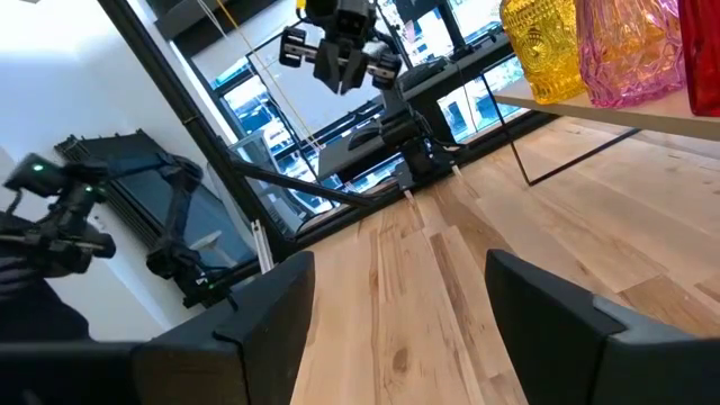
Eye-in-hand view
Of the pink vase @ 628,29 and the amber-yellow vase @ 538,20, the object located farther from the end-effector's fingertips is the amber-yellow vase.
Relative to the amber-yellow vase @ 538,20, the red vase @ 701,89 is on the right in the image.
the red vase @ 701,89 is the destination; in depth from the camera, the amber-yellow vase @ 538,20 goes closer
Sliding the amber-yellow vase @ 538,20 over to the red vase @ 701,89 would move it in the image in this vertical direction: down.
